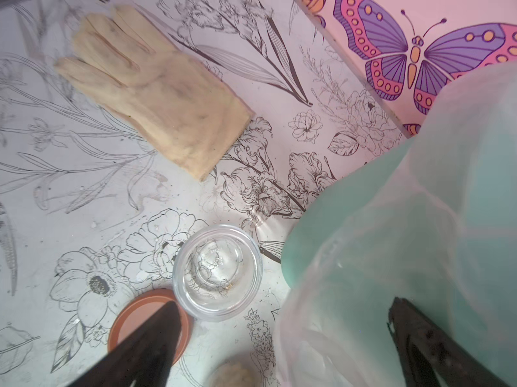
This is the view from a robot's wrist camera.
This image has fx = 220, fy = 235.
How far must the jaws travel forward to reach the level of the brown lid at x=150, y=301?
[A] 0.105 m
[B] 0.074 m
[A] 0.105 m

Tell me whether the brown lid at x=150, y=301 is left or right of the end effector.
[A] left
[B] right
[A] left

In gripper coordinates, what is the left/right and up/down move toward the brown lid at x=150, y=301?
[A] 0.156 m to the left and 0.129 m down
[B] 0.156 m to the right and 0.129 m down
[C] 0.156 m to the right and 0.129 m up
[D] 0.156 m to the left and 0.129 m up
[A] 0.156 m to the left and 0.129 m down

